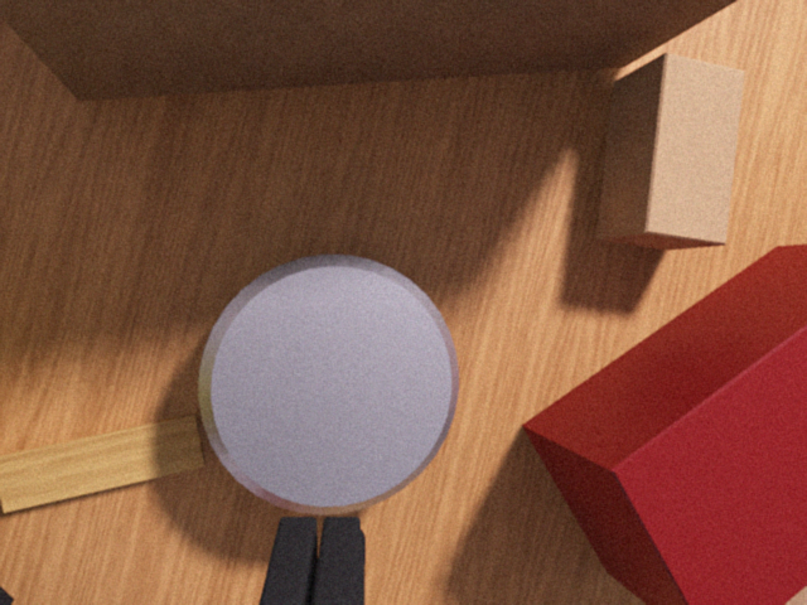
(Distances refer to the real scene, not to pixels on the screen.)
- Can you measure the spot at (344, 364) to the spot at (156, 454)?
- 7.6 cm
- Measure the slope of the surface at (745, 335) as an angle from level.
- 90 deg
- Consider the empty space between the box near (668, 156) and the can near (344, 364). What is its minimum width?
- 8.0 cm
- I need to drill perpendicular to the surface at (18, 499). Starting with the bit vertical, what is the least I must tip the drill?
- 0 deg
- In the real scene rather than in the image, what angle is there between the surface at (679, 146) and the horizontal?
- 0 deg
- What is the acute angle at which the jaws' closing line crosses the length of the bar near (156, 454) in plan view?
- 11 deg
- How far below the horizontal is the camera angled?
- 76 deg
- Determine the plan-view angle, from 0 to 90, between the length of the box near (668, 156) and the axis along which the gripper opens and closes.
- 84 deg
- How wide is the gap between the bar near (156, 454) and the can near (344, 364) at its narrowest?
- 0.5 cm
